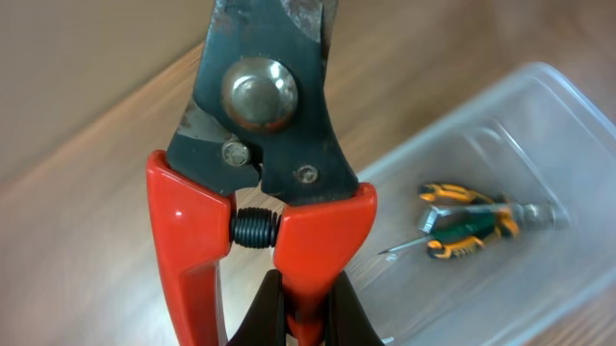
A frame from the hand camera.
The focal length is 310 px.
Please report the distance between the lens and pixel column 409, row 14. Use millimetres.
approx. 423 mm
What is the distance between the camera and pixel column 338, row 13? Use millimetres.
approx. 430 mm
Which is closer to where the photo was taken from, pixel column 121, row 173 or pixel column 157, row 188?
pixel column 157, row 188
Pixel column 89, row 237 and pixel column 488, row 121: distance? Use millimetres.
approx. 521 mm
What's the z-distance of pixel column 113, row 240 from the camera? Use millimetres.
approx. 386 mm
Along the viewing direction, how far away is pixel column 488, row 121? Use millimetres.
approx. 389 mm
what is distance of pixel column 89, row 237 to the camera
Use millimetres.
approx. 388 mm
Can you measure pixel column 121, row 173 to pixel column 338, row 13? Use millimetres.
approx. 360 mm
